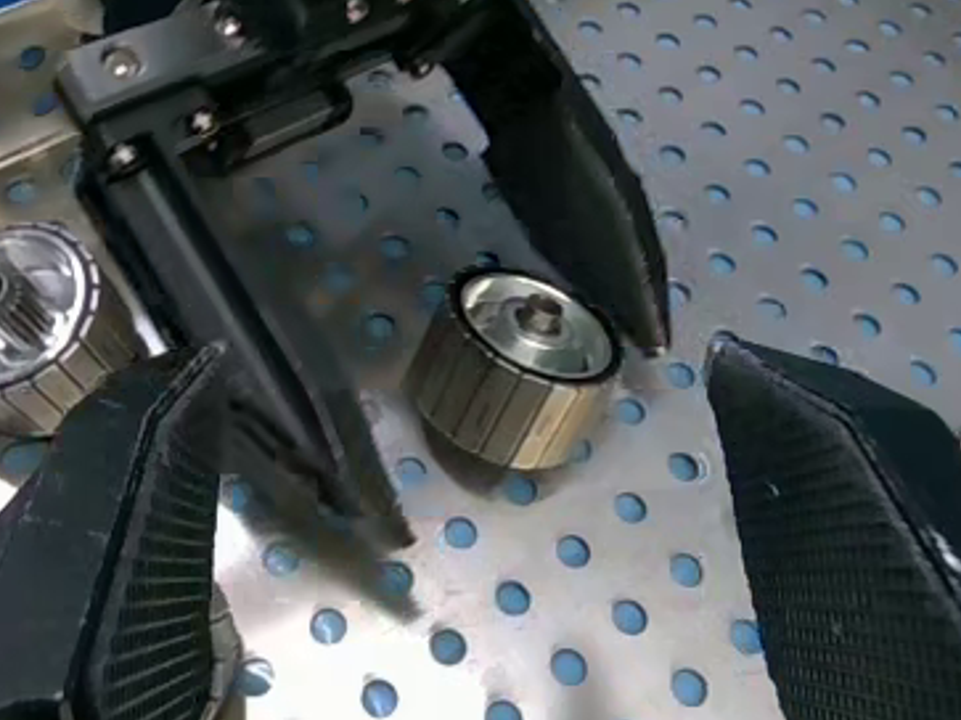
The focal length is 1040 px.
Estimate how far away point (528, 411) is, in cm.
17.8
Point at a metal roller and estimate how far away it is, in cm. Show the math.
Position in the image: (514, 366)
Opposite edges: (430, 328), (601, 413)
Size in the image = √((601 − 430)² + (413 − 328)²) = 191 px
True size ≈ 3.3 cm
Depth = focal length × true size ÷ size in the image = 1040 × 3.3 ÷ 191 = 18.0 cm
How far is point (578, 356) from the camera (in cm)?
18.4
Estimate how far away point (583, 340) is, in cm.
18.7
